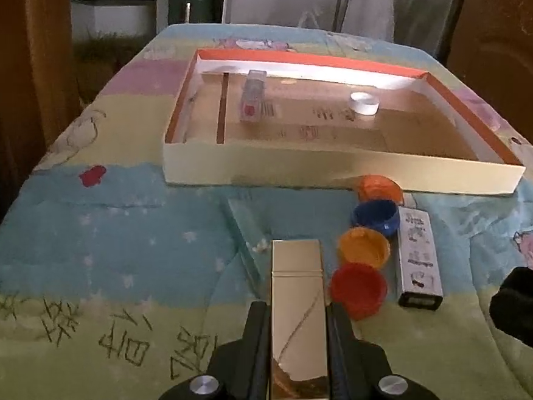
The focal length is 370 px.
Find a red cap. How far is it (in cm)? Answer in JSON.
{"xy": [359, 289], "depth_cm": 19.5}
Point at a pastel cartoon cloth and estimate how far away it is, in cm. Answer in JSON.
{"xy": [109, 284], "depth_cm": 18.0}
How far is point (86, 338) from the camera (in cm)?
15.2
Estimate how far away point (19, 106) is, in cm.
22.4
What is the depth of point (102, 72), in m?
1.638
